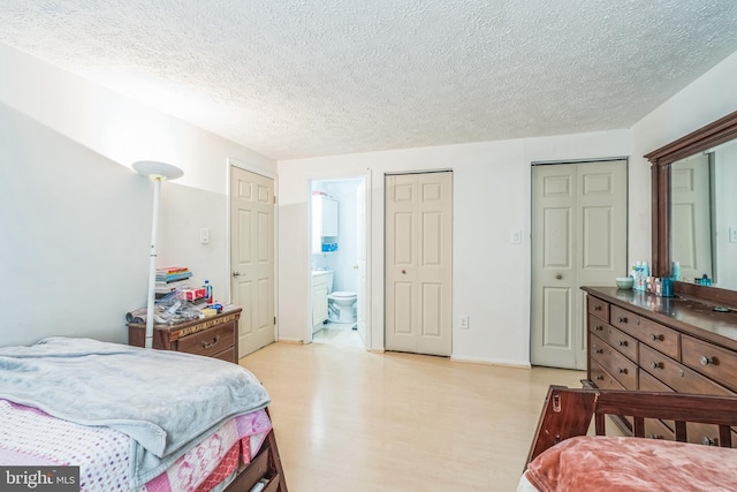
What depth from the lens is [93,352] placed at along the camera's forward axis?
1.43 metres

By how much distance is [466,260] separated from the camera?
3143mm

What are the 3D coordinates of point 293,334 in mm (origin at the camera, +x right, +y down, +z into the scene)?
(-933, 1097, 3730)

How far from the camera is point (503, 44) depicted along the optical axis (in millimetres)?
1558

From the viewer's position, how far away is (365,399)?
7.79 ft

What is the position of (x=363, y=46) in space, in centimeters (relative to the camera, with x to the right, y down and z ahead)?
(-3, -104, 157)

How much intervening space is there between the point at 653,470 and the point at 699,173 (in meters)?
2.06

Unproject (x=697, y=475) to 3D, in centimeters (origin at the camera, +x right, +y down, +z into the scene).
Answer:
(76, 53, 69)

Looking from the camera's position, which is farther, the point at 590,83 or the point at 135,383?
the point at 590,83

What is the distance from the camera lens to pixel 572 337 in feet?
9.59

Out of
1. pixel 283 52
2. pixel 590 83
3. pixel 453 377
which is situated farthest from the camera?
pixel 453 377

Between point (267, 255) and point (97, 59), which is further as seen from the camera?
point (267, 255)

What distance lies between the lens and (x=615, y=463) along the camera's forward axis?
725 mm

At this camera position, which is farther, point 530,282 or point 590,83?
point 530,282

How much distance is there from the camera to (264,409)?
131 centimetres

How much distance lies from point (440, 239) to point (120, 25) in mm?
2849

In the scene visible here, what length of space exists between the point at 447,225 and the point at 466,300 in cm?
81

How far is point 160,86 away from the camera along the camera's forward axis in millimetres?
1973

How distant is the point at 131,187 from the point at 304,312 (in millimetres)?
2183

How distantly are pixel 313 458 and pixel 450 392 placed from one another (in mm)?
1250

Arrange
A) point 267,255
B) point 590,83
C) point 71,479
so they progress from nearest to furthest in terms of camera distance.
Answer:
point 71,479 → point 590,83 → point 267,255

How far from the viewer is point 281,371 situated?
2.87 meters

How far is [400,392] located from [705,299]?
2.05m
